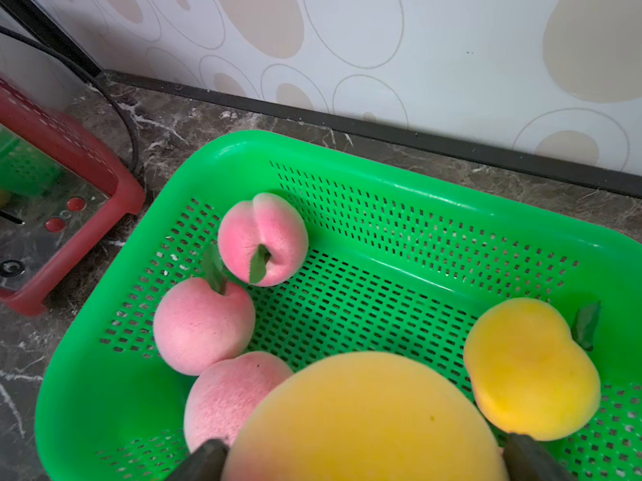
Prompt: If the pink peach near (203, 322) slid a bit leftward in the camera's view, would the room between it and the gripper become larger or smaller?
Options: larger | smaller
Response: larger

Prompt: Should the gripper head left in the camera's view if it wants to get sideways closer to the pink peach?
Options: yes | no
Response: yes

